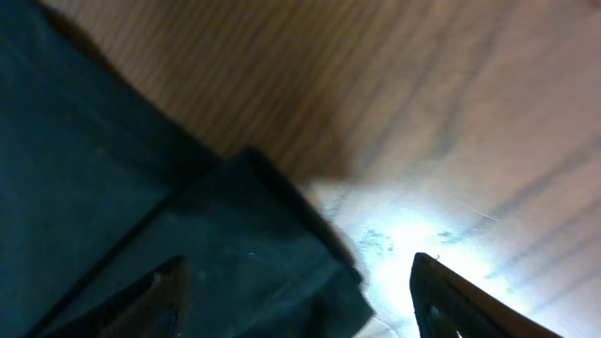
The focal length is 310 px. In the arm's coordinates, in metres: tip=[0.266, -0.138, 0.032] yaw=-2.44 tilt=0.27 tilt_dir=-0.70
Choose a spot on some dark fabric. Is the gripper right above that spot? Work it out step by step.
Dark fabric: at (105, 170)
Where the gripper would land: (302, 229)
Offset right in the image ~ -0.090 m
Offset up in the image ~ 0.025 m
Image right, in the arm's axes = (cos(yaw), sin(yaw)) = (cos(-2.44), sin(-2.44)) = (-0.764, -0.645)
Image up, in the arm's axes = (-sin(yaw), cos(yaw)) = (0.645, -0.764)
Move = offset right * image right + offset up * image up = -0.090 * (-0.764, -0.645) + 0.025 * (0.645, -0.764) = (0.085, 0.039) m
Target = tip + move = (0.266, -0.138) + (0.085, 0.039) = (0.351, -0.099) m
Length of the move = sqrt(0.085**2 + 0.039**2) = 0.094 m
Lined up (within 0.02 m)? 0.094 >= 0.02, so no
